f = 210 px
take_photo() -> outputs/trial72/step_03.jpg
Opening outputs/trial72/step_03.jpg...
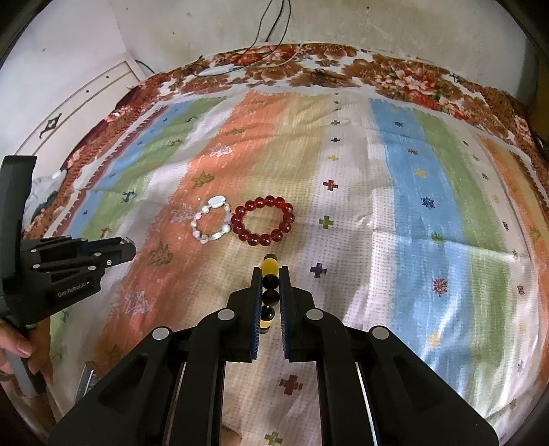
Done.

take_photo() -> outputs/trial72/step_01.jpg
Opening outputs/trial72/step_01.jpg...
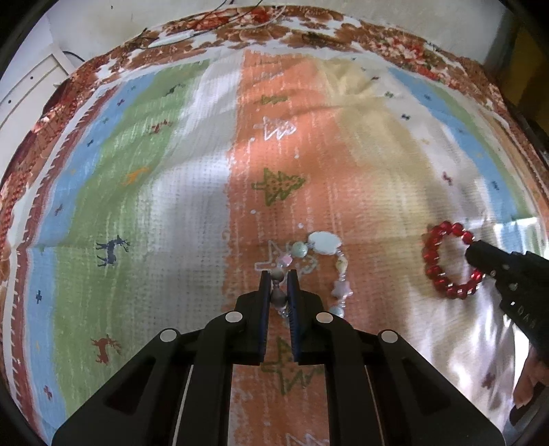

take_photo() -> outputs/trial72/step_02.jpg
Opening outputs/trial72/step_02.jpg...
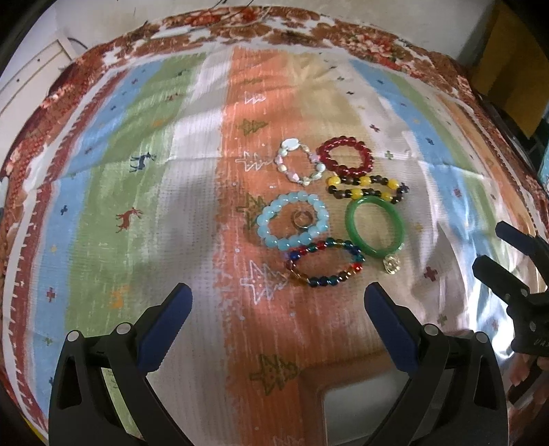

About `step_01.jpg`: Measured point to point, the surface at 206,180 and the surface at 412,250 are 17.9 centimeters apart.
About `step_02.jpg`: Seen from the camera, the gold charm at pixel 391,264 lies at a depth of 19.5 centimeters.
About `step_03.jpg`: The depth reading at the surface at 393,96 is 42.7 centimeters.
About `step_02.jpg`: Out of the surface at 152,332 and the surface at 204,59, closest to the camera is the surface at 152,332.
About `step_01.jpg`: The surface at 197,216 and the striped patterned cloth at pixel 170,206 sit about 2.6 centimeters from each other.
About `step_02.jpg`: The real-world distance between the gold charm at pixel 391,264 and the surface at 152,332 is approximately 21.5 centimeters.
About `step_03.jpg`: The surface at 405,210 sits 22.5 centimeters from the camera.
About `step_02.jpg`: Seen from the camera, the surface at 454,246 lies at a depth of 21.0 centimeters.
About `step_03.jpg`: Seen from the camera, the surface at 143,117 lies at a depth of 55.4 centimeters.
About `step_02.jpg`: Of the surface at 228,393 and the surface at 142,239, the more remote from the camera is the surface at 142,239.
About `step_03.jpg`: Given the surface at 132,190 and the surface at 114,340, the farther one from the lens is the surface at 132,190.
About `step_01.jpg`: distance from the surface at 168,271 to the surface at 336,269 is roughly 11.7 centimeters
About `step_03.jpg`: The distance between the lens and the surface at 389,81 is 47.8 centimeters.
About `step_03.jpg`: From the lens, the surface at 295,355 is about 6.4 centimeters away.
